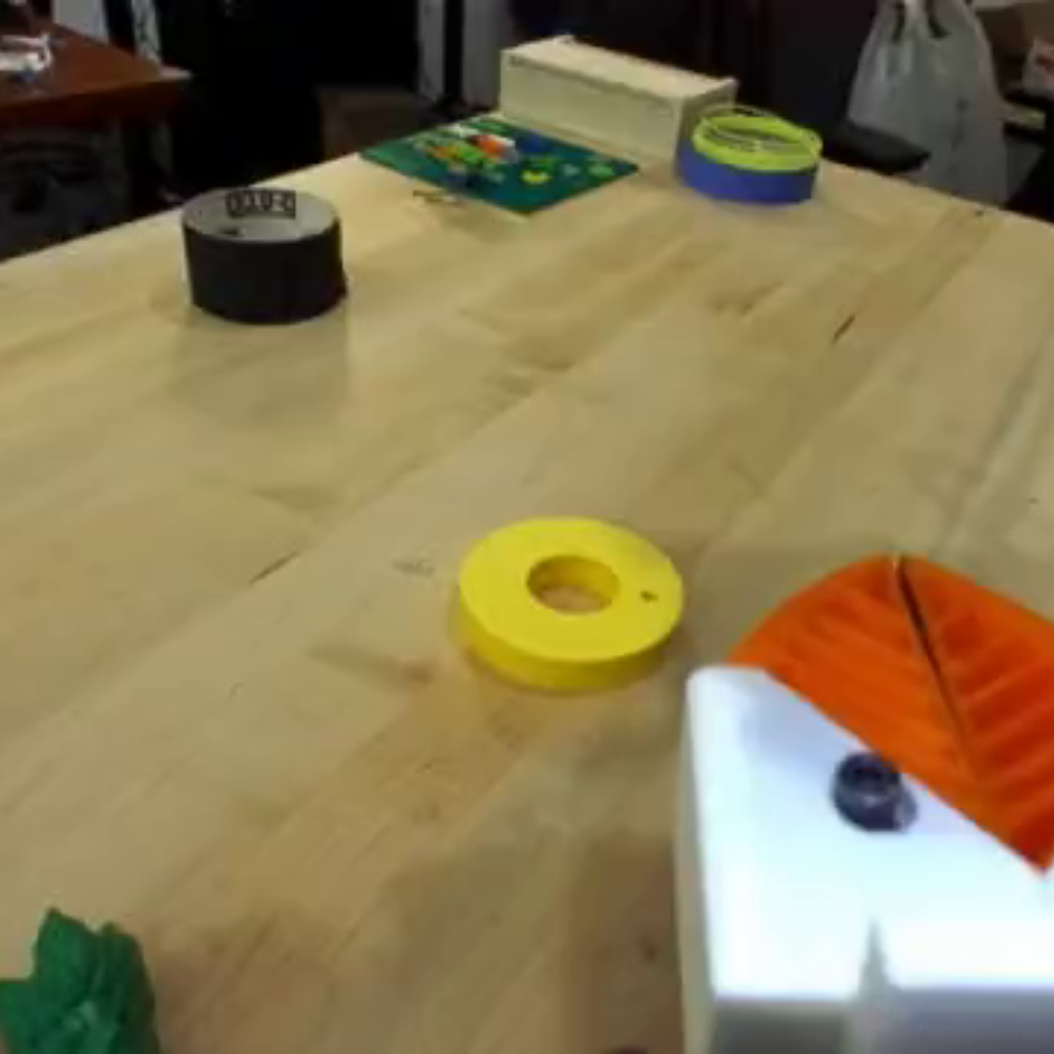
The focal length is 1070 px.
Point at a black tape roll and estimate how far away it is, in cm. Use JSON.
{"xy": [259, 253], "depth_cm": 57.4}
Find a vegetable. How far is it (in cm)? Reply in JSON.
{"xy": [77, 982], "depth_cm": 26.1}
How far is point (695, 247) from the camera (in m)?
0.777
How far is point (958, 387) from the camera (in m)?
0.644
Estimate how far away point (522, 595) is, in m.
0.413
